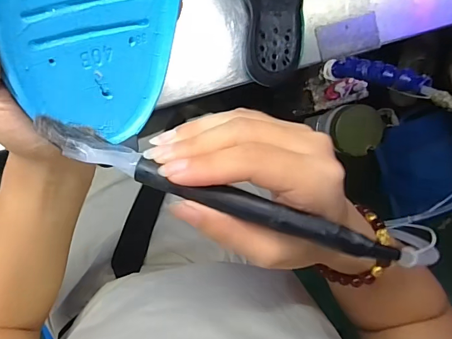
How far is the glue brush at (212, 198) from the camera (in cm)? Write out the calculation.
Edge pixels: (45, 137), (438, 257)
Real size parallel to the image plane ~ 19.5 cm
Size in pixels = sqrt((438 - 45)**2 + (257 - 137)**2) = 411 px
Focal length ~ 400 px
Depth = focal length * real size / size in pixels = 400 * 19.5 / 411 = 19.0 cm
